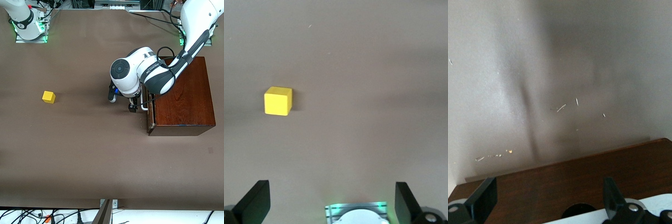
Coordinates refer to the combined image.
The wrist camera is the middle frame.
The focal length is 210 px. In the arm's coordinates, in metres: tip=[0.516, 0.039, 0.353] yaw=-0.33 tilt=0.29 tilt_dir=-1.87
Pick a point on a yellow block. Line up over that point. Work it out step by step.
Yellow block: at (278, 100)
Going straight down, the gripper lands at: (340, 72)
Error right in the picture: about -0.137 m
Error up in the picture: about -0.048 m
Picture right, in the arm's axes = (cos(yaw), sin(yaw)) = (cos(-0.33), sin(-0.33)) = (0.946, -0.324)
Picture up, in the arm's axes = (-sin(yaw), cos(yaw)) = (0.324, 0.946)
Move = error right * picture right + error up * picture up = -0.137 * (0.946, -0.324) + (-0.048) * (0.324, 0.946) = (-0.145, -0.001) m
Target = tip + move = (0.516, 0.039) + (-0.145, -0.001) = (0.371, 0.038) m
Length of the move = sqrt((-0.145)^2 + (-0.001)^2) = 0.145 m
Already lined up (within 0.02 m)? 0.145 >= 0.02, so no
